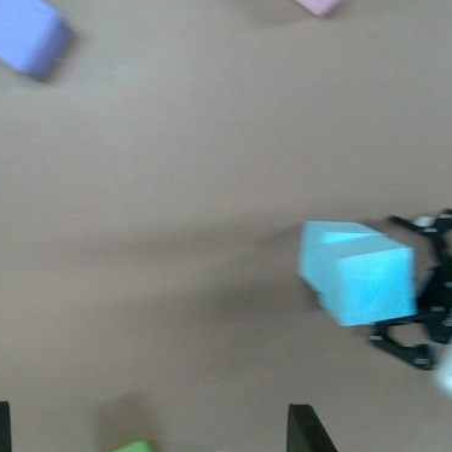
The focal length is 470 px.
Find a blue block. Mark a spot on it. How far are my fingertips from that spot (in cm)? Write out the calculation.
Where the fingertips would meet: at (150, 414), depth ≈ 16.4 cm
Blue block: at (368, 285), depth ≈ 38.6 cm
Ahead = object depth − fingertip depth = 38.6 − 16.4 = 22.2 cm
Right of the fingertips ≈ 16.6 cm
Down from the fingertips ≈ -2.2 cm
Straight-line distance = √(ahead² + right² + down²) = √(22.2² + 16.6² + (-2.2)²) = 27.8 cm
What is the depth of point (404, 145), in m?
0.49
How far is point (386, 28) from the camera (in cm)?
46.3
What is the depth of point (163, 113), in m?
0.47
